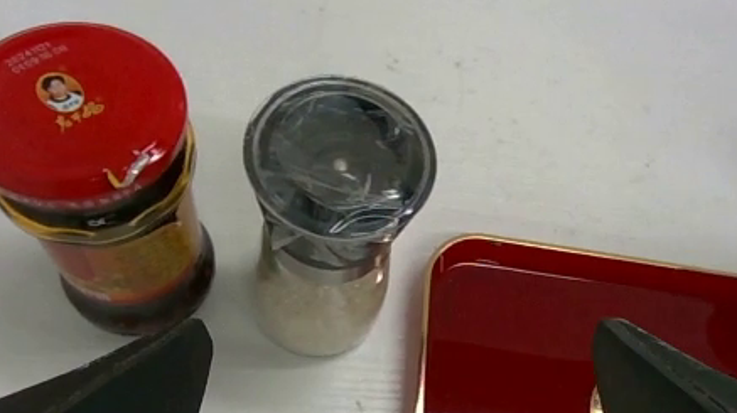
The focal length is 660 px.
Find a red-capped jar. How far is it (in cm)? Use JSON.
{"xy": [78, 171], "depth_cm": 18.7}
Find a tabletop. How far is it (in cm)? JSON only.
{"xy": [569, 53], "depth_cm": 44.2}
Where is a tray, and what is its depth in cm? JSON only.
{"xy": [533, 337], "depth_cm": 34.2}
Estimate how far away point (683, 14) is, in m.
0.484
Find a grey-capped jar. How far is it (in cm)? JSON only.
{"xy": [334, 209], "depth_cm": 20.4}
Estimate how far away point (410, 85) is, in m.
0.401
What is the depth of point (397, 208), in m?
0.209
